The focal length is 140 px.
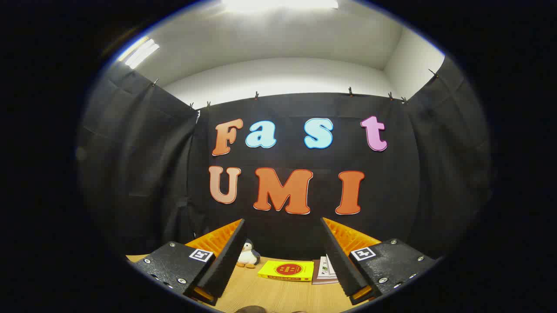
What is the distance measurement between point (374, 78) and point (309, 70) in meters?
0.984

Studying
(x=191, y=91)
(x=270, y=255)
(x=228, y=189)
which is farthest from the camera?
(x=191, y=91)

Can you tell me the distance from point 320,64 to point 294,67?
1.325 ft

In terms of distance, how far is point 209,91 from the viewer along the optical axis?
163.4 centimetres

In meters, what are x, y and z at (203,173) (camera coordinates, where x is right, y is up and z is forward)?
(-0.666, -0.112, 1.071)

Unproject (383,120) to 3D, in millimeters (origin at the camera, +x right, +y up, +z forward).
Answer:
(749, 356, 833)

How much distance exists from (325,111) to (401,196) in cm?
87.7

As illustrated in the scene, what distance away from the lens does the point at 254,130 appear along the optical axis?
41.06 inches

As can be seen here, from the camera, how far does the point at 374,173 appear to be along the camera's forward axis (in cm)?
76.0

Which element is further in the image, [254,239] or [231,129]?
[231,129]

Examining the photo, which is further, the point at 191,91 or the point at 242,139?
the point at 191,91

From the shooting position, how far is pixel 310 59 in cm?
163.9

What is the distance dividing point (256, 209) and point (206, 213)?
0.505 metres

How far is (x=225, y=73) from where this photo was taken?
175.7cm

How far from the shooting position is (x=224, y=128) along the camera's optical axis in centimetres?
113.4

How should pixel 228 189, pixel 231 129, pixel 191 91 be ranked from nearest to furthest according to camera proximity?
pixel 228 189 → pixel 231 129 → pixel 191 91

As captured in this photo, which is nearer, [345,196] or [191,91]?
[345,196]

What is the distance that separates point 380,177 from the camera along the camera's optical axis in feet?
2.441

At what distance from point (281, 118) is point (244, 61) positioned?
1955 millimetres

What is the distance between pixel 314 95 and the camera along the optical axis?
102.9cm

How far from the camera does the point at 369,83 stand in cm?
137.8

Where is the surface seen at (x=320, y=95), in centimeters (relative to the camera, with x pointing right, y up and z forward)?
(30.4, 61.7, 101.5)

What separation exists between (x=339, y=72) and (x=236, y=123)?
1.624 meters
